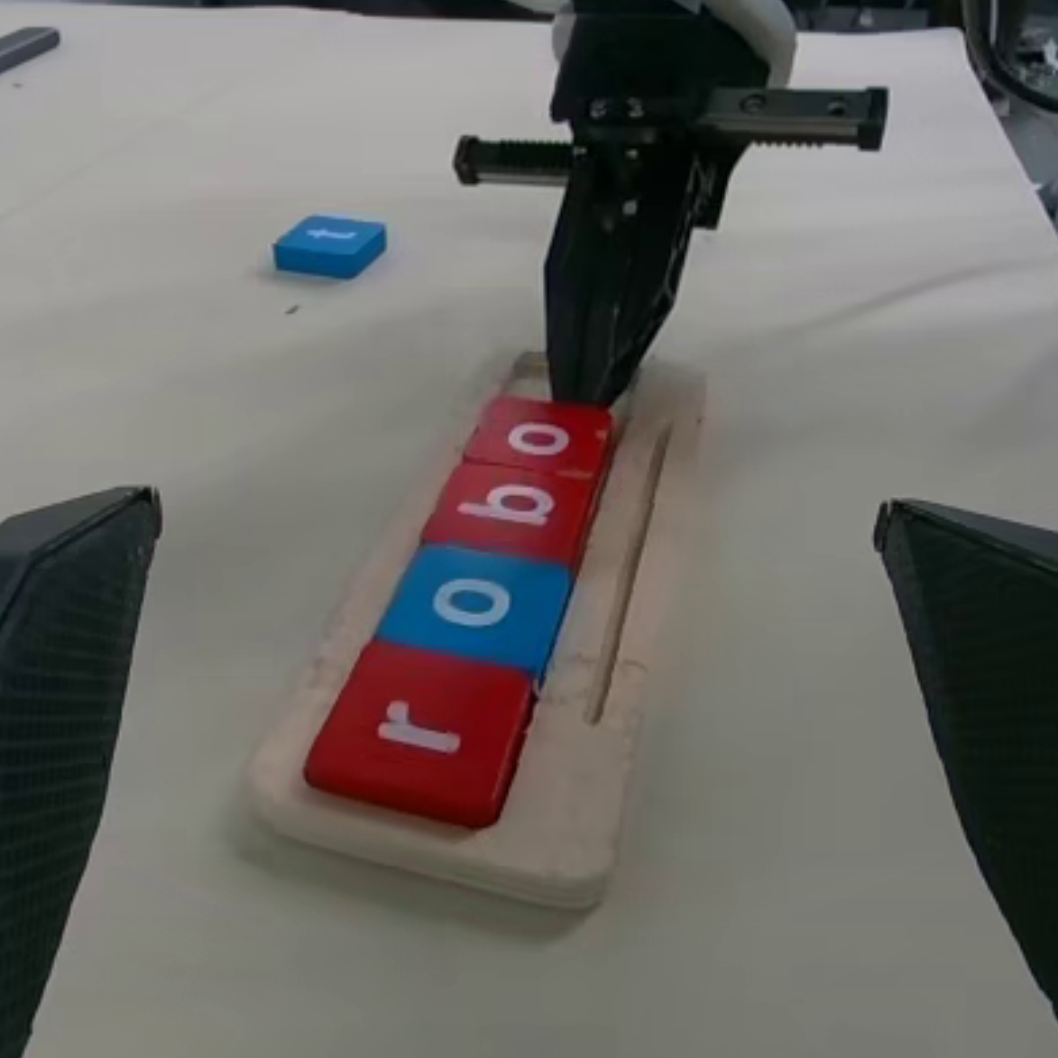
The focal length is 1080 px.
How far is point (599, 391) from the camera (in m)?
0.275
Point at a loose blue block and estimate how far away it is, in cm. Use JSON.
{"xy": [326, 244], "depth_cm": 37.4}
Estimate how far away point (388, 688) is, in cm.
19.2
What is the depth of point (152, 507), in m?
0.101
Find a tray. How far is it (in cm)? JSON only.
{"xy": [588, 721], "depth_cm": 19.3}
